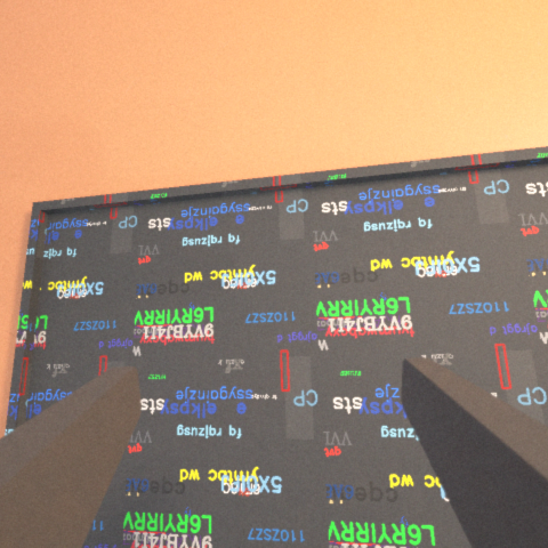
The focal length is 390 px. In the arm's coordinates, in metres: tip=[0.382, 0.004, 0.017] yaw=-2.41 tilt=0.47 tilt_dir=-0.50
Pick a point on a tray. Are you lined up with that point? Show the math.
Tray: at (321, 339)
Spot straight below the gripper: (304, 373)
Offset right in the image: about 0.010 m
Offset up in the image: about 0.017 m
Image right, in the arm's axes = (cos(yaw), sin(yaw)) = (cos(-2.41), sin(-2.41)) = (-0.744, -0.668)
Image up, in the arm's axes = (-sin(yaw), cos(yaw)) = (0.668, -0.744)
Move = offset right * image right + offset up * image up = 0.010 * (-0.744, -0.668) + 0.017 * (0.668, -0.744) = (0.004, -0.019) m
New position = tip + move = (0.382, 0.004) + (0.004, -0.019) = (0.386, -0.015) m
Length of the move = sqrt(0.004^2 + (-0.019)^2) = 0.019 m
Lined up (within 0.02 m)? 0.019 < 0.02, so yes
